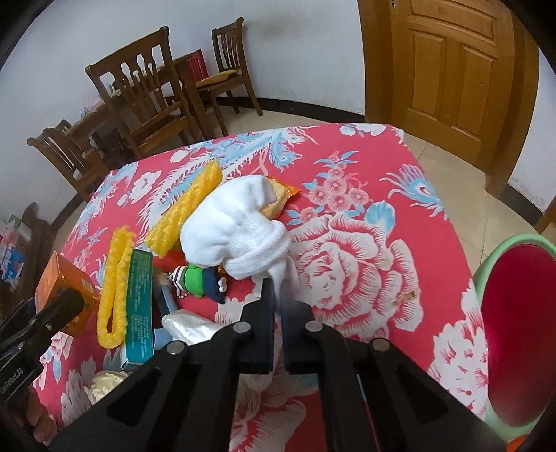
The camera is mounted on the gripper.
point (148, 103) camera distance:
757 mm
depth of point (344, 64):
946 mm
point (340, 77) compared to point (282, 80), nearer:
point (340, 77)
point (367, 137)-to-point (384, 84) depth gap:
687 mm
